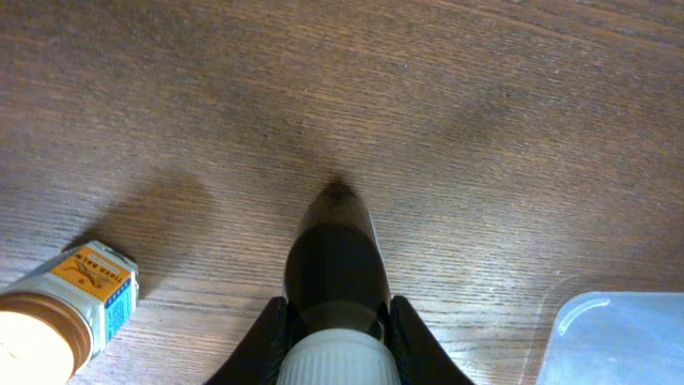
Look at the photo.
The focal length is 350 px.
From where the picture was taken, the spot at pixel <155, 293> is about 6.8 in away.
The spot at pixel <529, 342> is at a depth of 7.8 in.
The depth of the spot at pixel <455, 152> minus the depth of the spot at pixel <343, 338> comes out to 3.5 in.
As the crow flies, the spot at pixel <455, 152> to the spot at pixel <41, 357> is 7.1 in.
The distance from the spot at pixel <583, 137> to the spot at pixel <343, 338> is 6.2 in.
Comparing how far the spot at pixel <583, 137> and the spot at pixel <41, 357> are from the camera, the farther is the spot at pixel <583, 137>.
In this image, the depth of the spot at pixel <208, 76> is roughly 5.7 in.
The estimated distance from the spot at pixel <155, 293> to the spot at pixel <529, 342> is 8.1 in.
